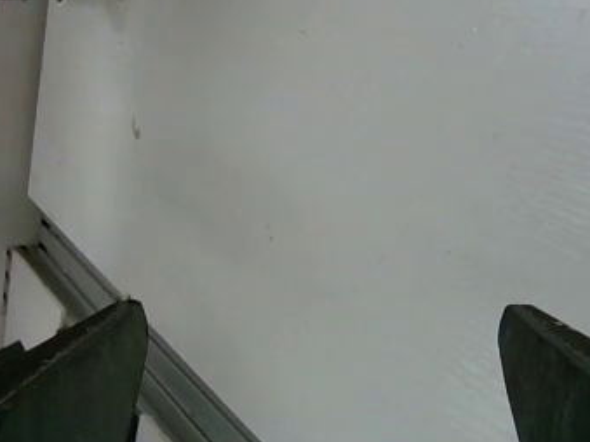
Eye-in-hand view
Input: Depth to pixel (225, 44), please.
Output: 0.459 m
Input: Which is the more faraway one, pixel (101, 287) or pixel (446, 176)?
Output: pixel (101, 287)
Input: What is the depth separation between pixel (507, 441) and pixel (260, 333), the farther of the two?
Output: 0.146 m
